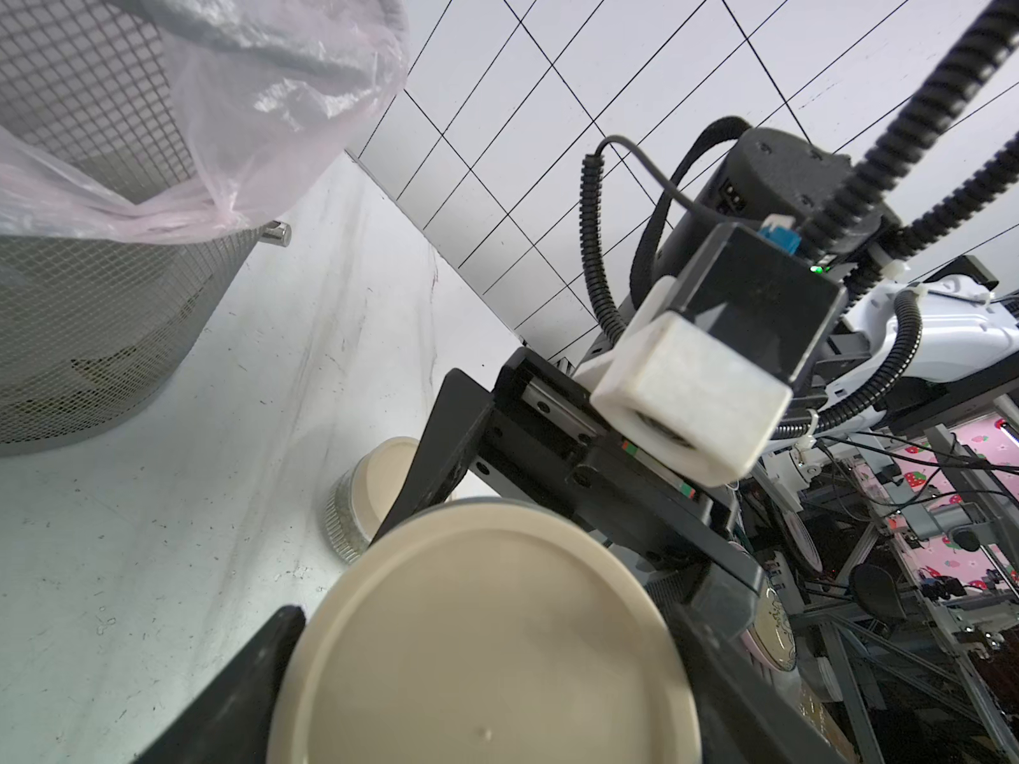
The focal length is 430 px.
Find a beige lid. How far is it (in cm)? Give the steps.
Location: (486, 643)
Endpoints: (304, 631), (668, 631)
Apparent size = 668 - 304 = 364 px
True size ≈ 7.0 cm
Depth = focal length × true size / apparent size = 430 × 7.0 / 364 = 8.3 cm
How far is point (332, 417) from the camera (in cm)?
38.8
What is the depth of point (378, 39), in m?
0.14
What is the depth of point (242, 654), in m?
0.08
